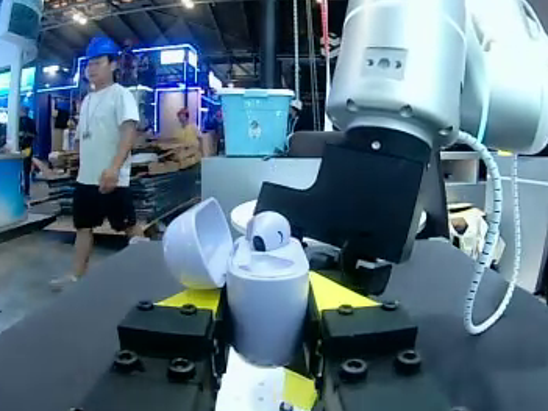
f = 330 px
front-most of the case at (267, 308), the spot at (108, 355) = The case at (267, 308).
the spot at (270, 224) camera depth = 10.6 cm.
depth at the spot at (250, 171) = 139.5 cm.
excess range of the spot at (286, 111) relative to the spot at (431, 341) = 113.1 cm.
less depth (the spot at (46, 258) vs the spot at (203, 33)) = The spot at (46, 258).
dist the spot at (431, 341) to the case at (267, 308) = 30.7 cm.
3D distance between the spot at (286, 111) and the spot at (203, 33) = 529.8 cm.
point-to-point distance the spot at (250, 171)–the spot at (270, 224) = 130.2 cm.
